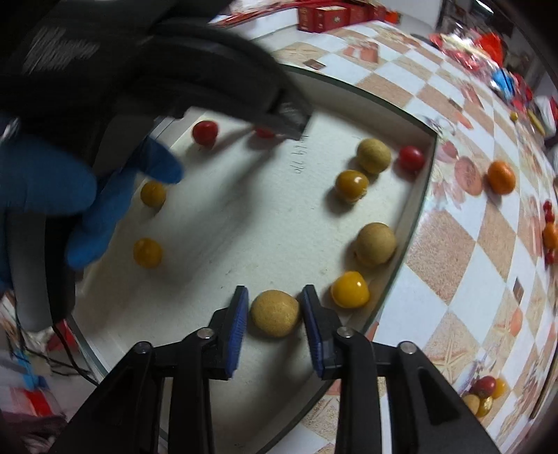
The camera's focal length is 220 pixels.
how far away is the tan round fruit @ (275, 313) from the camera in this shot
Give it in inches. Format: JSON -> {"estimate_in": 4.1}
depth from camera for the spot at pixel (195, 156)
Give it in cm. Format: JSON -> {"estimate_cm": 16.5}
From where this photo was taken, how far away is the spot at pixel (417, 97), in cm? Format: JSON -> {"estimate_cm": 17.5}
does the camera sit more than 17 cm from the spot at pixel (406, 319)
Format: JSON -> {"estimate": false}
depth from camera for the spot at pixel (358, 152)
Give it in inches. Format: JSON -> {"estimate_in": 5.4}
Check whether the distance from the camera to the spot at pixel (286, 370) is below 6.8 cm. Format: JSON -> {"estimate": false}
